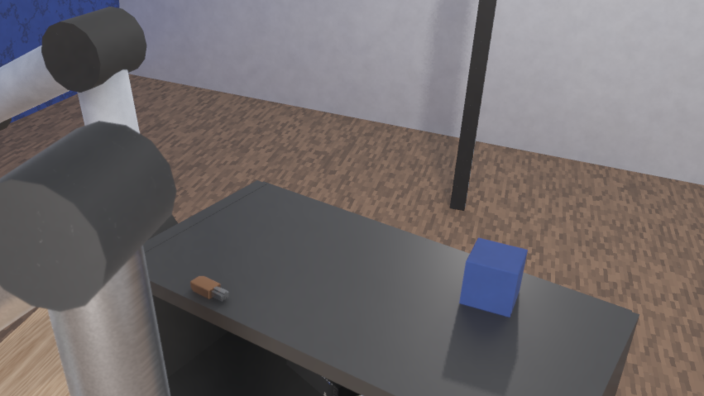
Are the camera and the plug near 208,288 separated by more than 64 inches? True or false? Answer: False
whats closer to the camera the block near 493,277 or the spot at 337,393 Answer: block near 493,277
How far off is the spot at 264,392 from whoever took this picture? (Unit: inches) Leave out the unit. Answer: 37.4
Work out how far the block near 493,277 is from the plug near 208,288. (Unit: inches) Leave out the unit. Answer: 11.9
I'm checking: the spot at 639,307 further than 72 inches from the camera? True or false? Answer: True
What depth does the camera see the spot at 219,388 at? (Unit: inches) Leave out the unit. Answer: 37.4
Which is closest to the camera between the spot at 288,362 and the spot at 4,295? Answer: spot at 4,295
